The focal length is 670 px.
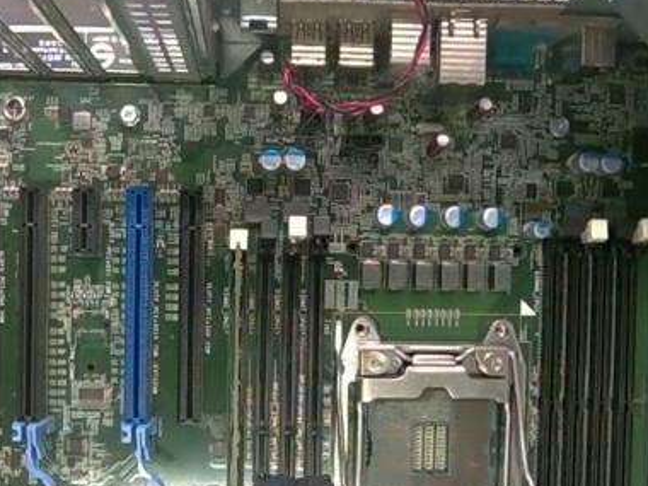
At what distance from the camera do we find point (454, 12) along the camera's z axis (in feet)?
0.808

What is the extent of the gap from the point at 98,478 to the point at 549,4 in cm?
24.4

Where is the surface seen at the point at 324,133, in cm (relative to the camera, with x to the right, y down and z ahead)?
(0.0, -4.3, 27.2)

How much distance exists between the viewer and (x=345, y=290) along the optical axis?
27.0 centimetres

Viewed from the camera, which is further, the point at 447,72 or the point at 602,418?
the point at 602,418

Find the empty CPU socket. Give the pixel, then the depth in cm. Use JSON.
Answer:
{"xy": [432, 440], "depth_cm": 26.9}

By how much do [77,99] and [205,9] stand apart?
0.079 meters

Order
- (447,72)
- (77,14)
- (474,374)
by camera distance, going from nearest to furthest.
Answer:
(77,14) → (447,72) → (474,374)

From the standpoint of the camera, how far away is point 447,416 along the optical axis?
0.885ft

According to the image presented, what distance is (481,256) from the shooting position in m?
0.277

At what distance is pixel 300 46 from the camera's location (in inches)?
10.07

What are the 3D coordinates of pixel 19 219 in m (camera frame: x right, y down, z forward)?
(-0.120, -0.010, 0.257)

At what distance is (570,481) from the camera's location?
27.3cm

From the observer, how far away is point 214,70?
0.855 feet

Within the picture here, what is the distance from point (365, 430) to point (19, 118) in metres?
0.185

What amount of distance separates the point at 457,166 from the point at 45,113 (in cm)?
16.6

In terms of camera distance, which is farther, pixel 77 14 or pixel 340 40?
pixel 340 40

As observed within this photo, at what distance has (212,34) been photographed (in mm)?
237
